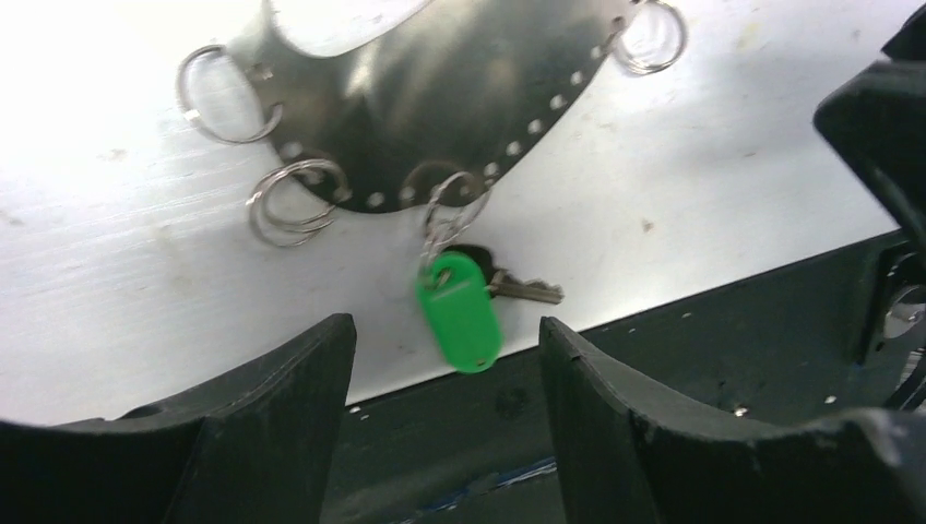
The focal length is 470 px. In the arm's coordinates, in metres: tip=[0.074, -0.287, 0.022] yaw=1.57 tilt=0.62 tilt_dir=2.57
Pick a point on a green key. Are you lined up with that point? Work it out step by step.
Green key: at (454, 299)
Going straight down, the gripper lands at: (437, 312)
Gap right in the image ≈ 0.006 m
Gap up in the image ≈ 0.004 m
Image right, in the arm's axes = (cos(yaw), sin(yaw)) = (cos(1.57), sin(1.57)) = (0.001, 1.000)
Image up, in the arm's axes = (-sin(yaw), cos(yaw)) = (-1.000, 0.001)
Move = gap right * image right + gap up * image up = 0.006 * (0.001, 1.000) + 0.004 * (-1.000, 0.001) = (-0.004, 0.006) m
Target = tip + move = (0.074, -0.287) + (-0.004, 0.006) = (0.070, -0.281) m
Distance to move = sqrt((-0.004)^2 + 0.006^2) = 0.007 m
Lined up (within 0.02 m)? 0.007 < 0.02, so yes
